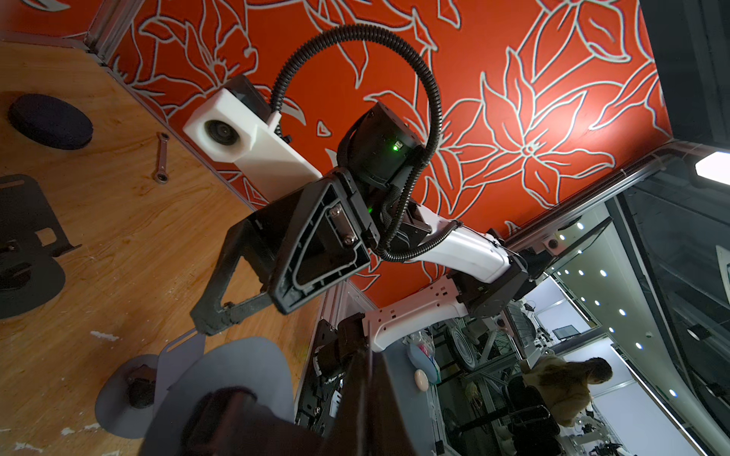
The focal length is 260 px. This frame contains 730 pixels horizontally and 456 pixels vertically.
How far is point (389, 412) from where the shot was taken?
0.220 feet

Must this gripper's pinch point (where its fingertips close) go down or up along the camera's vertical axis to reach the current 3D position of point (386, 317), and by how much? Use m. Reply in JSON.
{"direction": "down", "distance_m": 0.130}

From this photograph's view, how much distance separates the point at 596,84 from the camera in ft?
1.922

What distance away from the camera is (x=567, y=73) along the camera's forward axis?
0.578 metres

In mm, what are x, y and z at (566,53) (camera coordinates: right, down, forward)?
(434, -346, 561)

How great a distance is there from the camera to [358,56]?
0.579 metres

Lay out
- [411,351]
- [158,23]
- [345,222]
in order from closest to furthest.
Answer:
[345,222]
[158,23]
[411,351]

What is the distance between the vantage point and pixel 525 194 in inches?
27.99

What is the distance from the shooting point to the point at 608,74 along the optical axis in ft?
1.891

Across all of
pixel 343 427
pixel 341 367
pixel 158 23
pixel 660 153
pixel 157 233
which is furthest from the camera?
pixel 660 153

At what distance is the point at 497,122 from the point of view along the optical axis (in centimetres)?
62.9

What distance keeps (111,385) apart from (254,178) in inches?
12.46

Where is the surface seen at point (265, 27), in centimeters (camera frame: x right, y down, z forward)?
(-22.9, -39.7, 56.2)

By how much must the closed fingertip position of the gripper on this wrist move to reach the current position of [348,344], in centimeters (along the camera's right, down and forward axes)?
(-4.1, 18.4, 42.2)

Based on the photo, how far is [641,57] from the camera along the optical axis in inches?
22.10

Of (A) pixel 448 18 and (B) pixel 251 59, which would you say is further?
(B) pixel 251 59

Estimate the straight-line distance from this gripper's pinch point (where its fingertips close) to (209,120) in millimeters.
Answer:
160

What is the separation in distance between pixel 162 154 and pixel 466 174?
0.709 meters

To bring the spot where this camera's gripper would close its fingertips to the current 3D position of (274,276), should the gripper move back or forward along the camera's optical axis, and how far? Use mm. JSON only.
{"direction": "forward", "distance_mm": 46}

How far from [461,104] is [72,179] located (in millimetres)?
733

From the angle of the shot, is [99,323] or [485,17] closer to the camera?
[99,323]

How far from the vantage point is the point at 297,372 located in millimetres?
506

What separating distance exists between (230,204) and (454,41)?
61.8 cm

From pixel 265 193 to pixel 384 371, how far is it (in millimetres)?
170

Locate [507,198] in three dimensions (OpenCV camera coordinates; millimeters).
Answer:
(387, -58, 718)

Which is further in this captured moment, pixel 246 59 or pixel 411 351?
pixel 411 351

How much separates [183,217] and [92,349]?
9.56 inches
